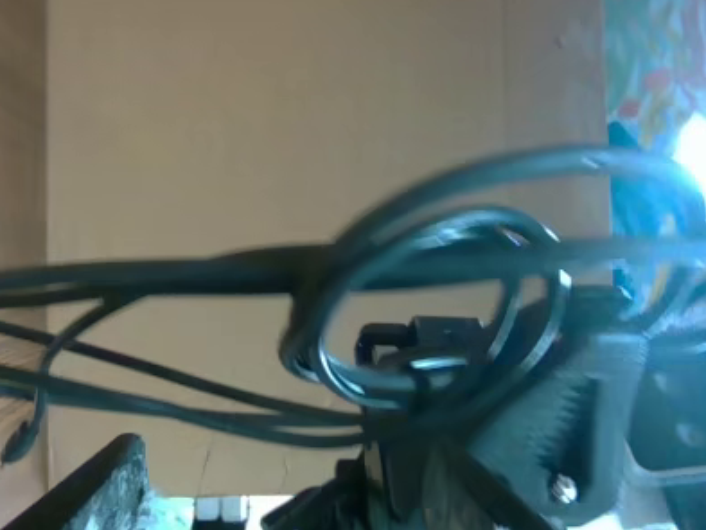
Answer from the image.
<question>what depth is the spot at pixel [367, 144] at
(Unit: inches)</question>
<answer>33.1 in.</answer>
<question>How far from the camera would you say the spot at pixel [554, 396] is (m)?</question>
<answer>0.153 m.</answer>
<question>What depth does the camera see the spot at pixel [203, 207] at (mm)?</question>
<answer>816 mm.</answer>
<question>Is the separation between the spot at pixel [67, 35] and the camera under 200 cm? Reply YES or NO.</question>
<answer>YES.</answer>
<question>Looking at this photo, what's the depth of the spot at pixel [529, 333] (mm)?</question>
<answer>149 mm.</answer>
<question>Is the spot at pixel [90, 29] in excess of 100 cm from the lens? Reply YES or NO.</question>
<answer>NO.</answer>
